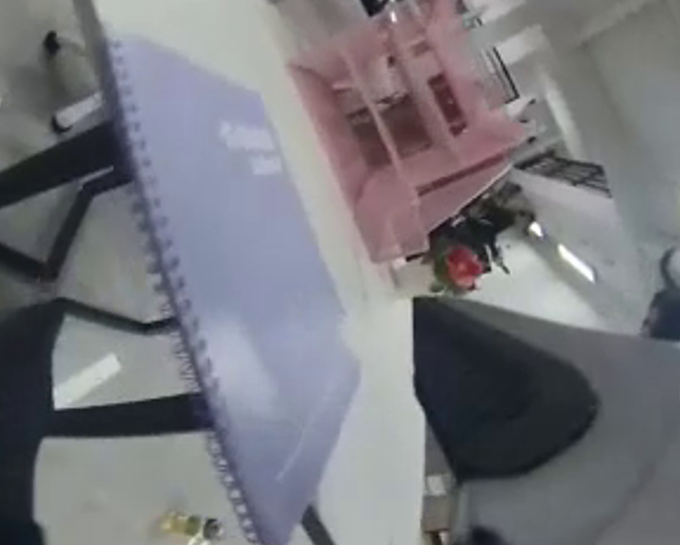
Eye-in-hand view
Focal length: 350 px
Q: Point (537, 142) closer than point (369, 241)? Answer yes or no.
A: no
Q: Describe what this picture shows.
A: A tilted, slightly blurry view of a pale tabletop with a purple spiral-bound notebook and a pink organizer with compartments on it, in a bright indoor space.
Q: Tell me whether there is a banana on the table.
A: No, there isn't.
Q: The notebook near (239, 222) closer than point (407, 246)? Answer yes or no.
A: yes
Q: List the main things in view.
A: Purple spiral notebook, pink organizer, red flower-like object, pale table, black metal-looking legs, light floor
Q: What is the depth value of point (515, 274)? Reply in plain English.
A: In this image, the depth of point (515, 274) is roughly 6253 mm.
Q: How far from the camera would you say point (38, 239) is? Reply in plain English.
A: In camera coordinates, point (38, 239) has a depth of 715 mm.
